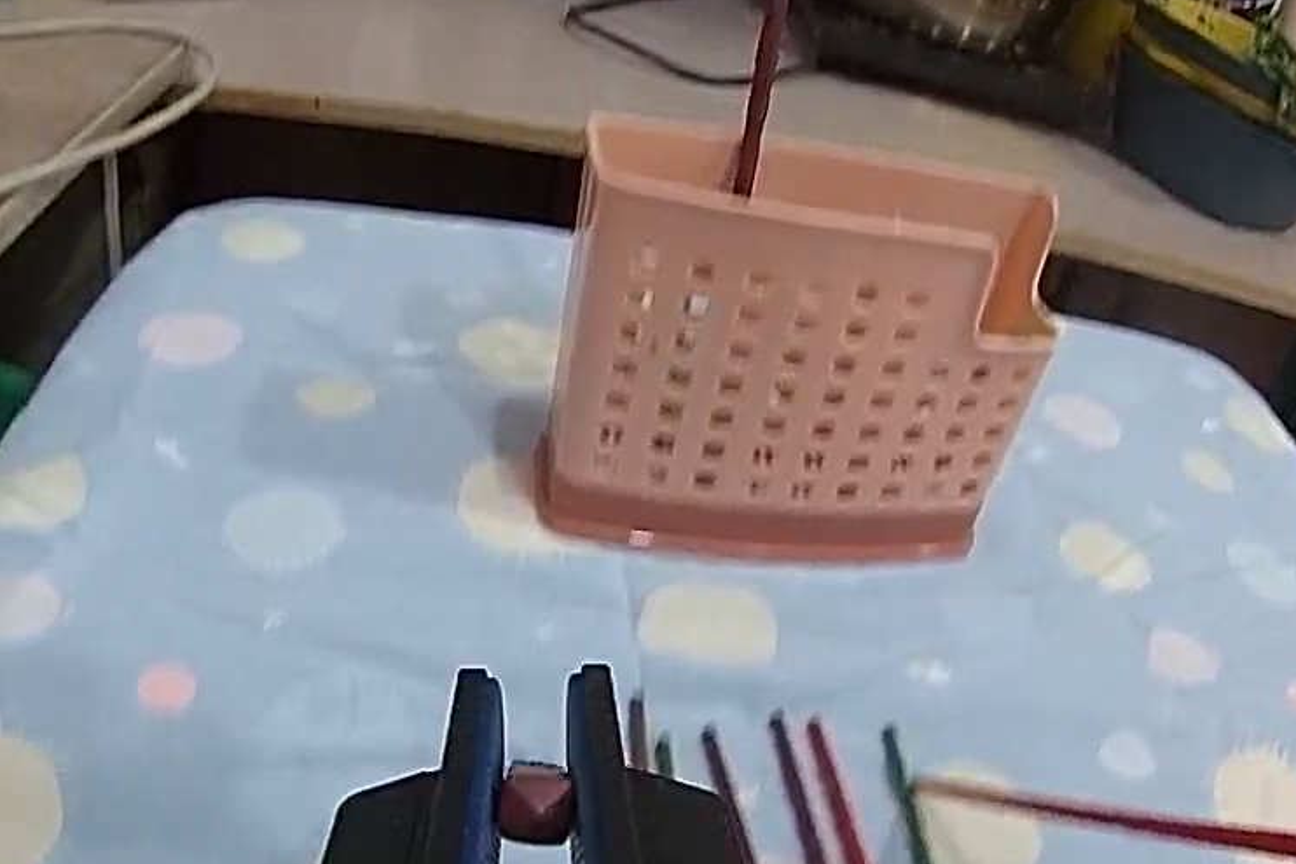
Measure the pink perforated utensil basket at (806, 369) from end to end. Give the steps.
Real size ≈ 15.8 cm
Endpoints: (771, 556), (834, 148)
Size in pixels = √((834 − 771)² + (556 − 148)²) = 413 px
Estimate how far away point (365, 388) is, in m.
0.465
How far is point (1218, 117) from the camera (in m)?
0.698
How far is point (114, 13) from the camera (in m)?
0.723
